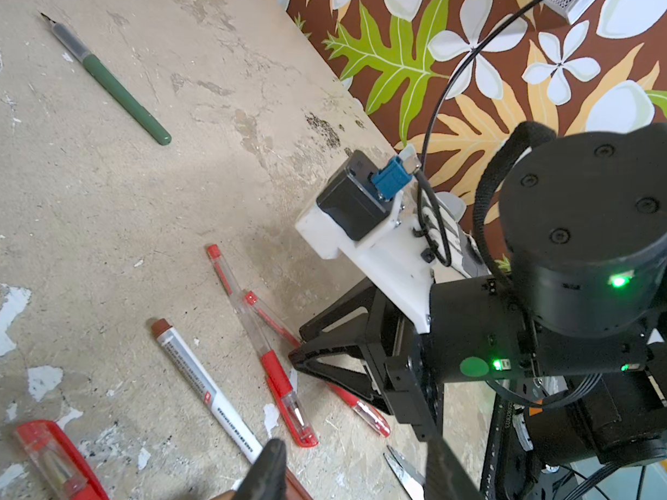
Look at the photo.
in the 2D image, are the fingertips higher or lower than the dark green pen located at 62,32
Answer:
lower
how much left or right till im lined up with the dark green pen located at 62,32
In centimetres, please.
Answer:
22.3 left
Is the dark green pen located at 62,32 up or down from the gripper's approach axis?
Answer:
up
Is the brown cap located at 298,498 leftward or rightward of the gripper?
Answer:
left
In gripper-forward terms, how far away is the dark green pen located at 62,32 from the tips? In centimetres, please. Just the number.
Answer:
25.8
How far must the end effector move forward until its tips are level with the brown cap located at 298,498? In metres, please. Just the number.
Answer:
0.067
